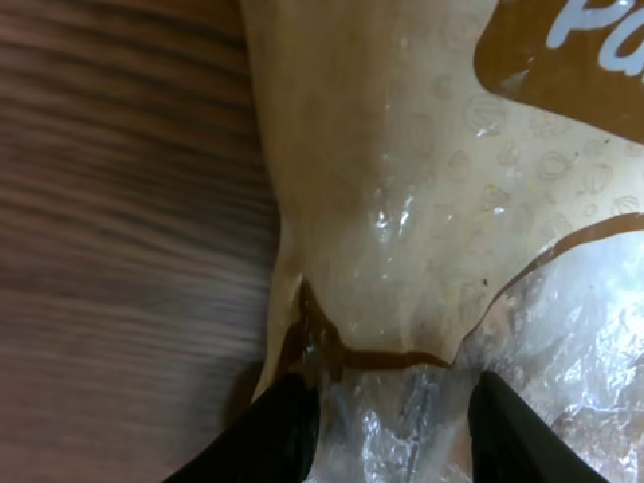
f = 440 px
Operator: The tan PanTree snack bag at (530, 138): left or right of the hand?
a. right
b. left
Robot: a. right
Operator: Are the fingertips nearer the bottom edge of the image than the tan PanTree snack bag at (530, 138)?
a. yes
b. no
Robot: a. yes
